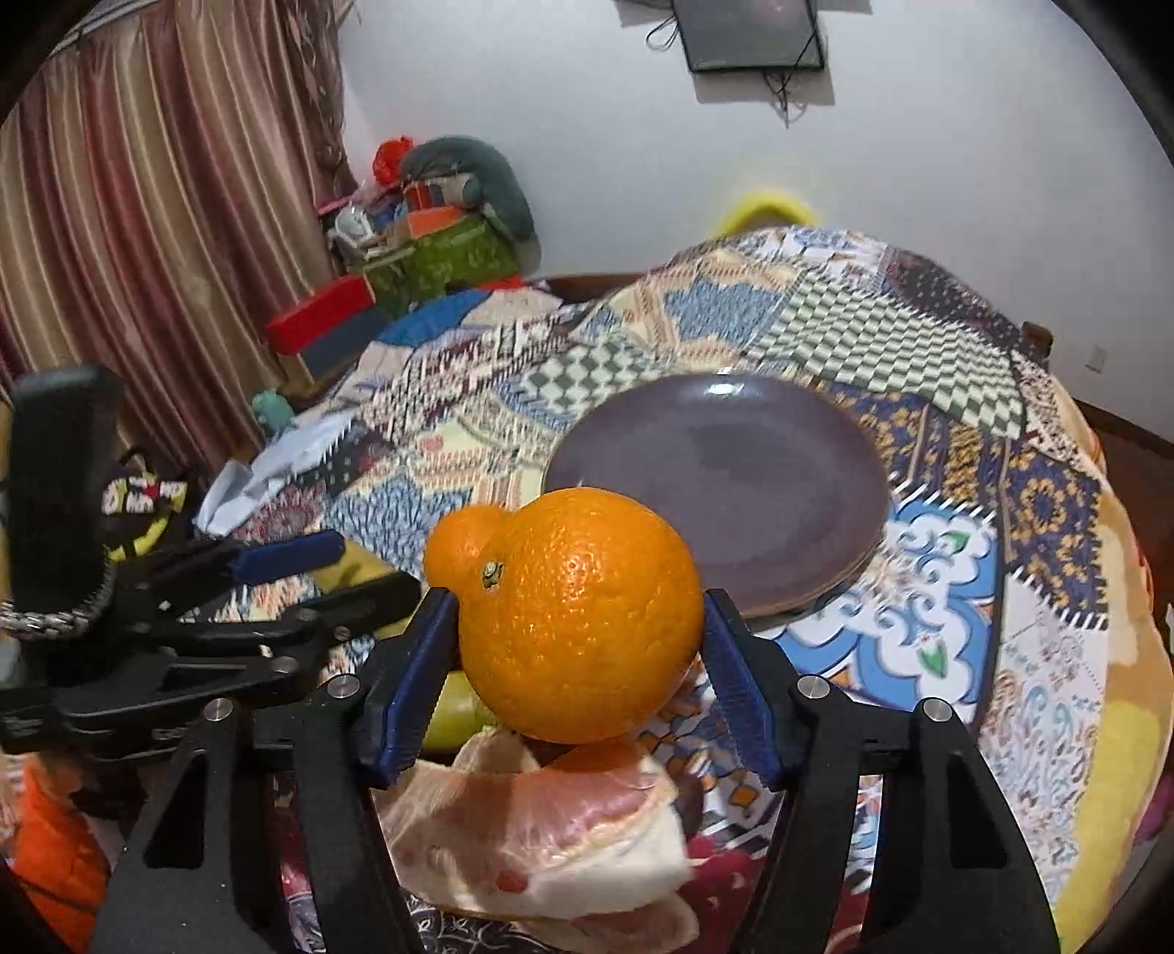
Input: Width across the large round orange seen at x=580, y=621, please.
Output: about 5 cm
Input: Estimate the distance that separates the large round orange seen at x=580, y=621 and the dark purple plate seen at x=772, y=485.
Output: about 19 cm
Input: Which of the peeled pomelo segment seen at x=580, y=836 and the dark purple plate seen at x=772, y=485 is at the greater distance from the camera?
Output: the dark purple plate
